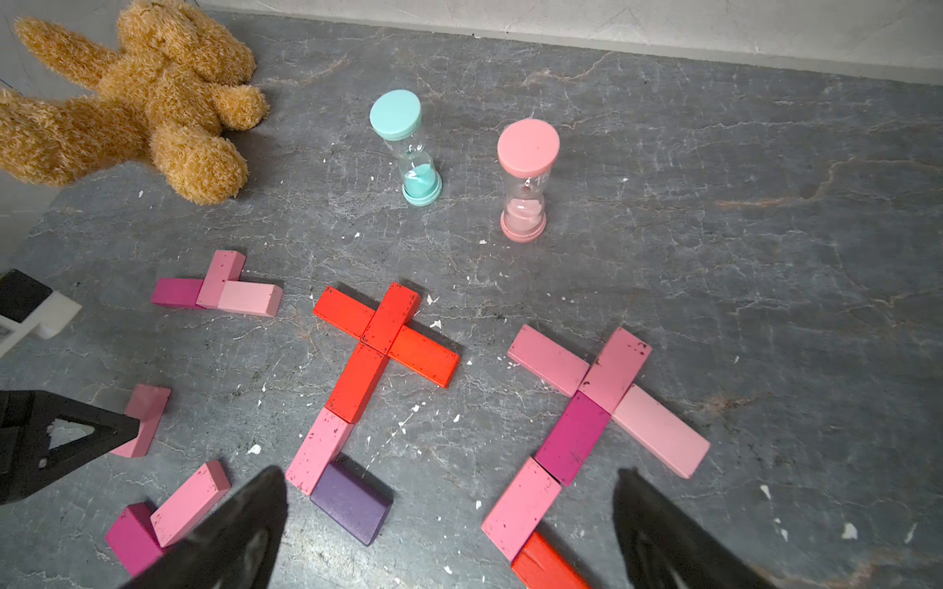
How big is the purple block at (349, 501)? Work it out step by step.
Real span ≈ 6.1 cm
Edges: (320, 479), (381, 525)
Apparent span = √((381 - 320)² + (525 - 479)²) = 76 px
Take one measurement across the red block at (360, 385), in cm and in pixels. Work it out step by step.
Real span ≈ 3.2 cm
Edges: (341, 375), (372, 392)
Apparent span = √((372 - 341)² + (392 - 375)²) = 35 px
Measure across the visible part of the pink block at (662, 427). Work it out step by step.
Real span ≈ 3.1 cm
Edges: (646, 448), (674, 414)
Apparent span = √((674 - 646)² + (448 - 414)²) = 44 px
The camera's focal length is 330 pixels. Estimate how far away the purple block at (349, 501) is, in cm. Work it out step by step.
Depth = focal length × real span / apparent span = 330 × 6.1 / 76 = 26.5 cm
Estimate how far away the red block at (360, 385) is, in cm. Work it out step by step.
Depth = focal length × real span / apparent span = 330 × 3.2 / 35 = 30.2 cm
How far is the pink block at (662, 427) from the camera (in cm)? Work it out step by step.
Depth = focal length × real span / apparent span = 330 × 3.1 / 44 = 23.2 cm
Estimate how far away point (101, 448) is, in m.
0.271
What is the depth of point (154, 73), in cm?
39.6
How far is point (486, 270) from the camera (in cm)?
31.9
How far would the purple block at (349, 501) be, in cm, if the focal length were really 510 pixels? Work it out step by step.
Depth = focal length × real span / apparent span = 510 × 6.1 / 76 = 40.9 cm
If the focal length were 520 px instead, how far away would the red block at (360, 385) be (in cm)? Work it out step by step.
Depth = focal length × real span / apparent span = 520 × 3.2 / 35 = 47.5 cm
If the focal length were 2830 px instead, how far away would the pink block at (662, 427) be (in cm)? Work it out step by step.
Depth = focal length × real span / apparent span = 2830 × 3.1 / 44 = 199.4 cm
